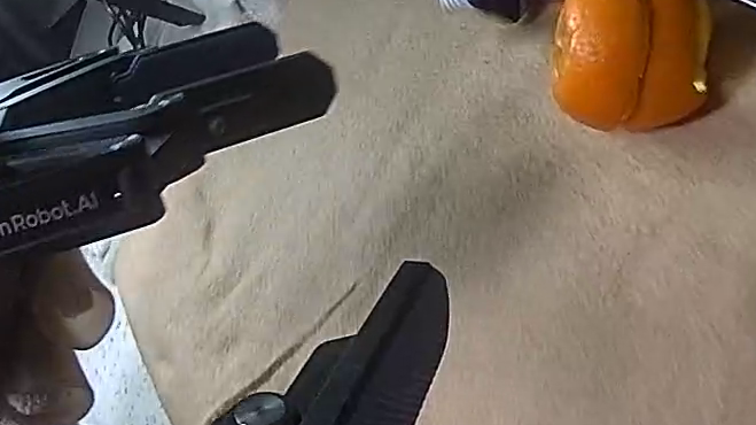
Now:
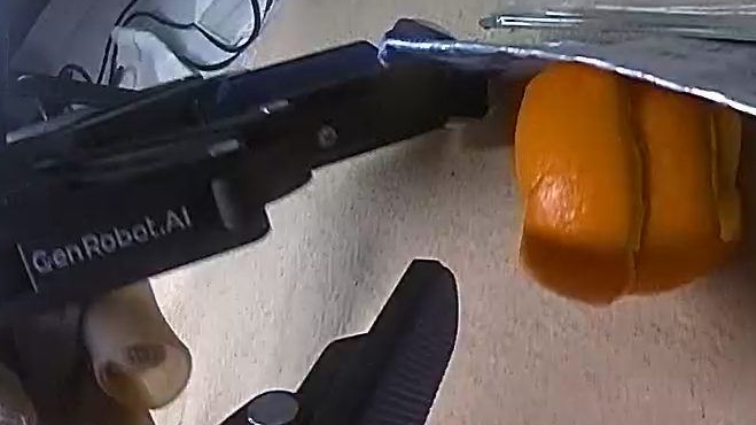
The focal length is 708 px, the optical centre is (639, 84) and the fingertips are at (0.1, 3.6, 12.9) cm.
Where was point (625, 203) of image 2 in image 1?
[635, 56]
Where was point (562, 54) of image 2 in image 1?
out of view
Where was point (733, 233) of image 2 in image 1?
[701, 81]
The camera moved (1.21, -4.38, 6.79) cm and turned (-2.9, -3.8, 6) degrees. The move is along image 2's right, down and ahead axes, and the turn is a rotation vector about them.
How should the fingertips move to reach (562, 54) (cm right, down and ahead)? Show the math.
In image 1: out of view, so can't triangulate
Estimated depth ≈ 14.0 cm
Right of the camera = (x - centre x) * depth / focal length = (562 - 639) * 14.0 / 708 = -1.5 cm
Down from the camera = (y - centre y) * depth / focal length = (54 - 84) * 14.0 / 708 = -0.6 cm
Offset = (right, down, depth) - fingertips = (-1.5, -0.6, 14.0) - (0.1, 3.6, 12.9) = (-1.6, -4.2, 1.1) cm
Between the fingers? no
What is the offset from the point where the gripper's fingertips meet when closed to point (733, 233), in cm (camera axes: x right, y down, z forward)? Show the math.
In image 1: (701, 81)
Lens distortion: small
Corrected for the turn = (701, 81) rotated by (2.9, 3.8, -6) degrees = (746, 36)
Shift in y = 36 - 233 = -197 px
Pixels from centre = 36 - 84 = -48 px
Depth = (focal length * move down - pixels from centre * move ahead) / shift = (708 * (-4.38) - (-48) * 6.79) / (-197) = (-3101.04 - (-325.92)) / (-197) = -2775.12 / (-197) = 14.1 cm
Right of the camera = (x - centre x) * depth / focal length = (733 - 639) * 14.1 / 708 = 1.9 cm
Down from the camera = (y - centre y) * depth / focal length = (233 - 84) * 14.1 / 708 = 3.0 cm
Offset = (right, down, depth) - fingertips = (1.9, 3.0, 14.1) - (0.1, 3.6, 12.9) = (1.8, -0.6, 1.2) cm
Between the fingers? maybe
